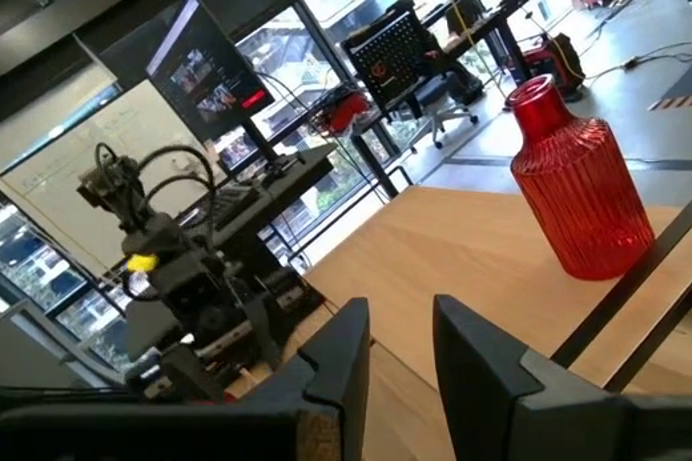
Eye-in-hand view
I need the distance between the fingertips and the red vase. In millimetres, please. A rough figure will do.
approximately 178 mm
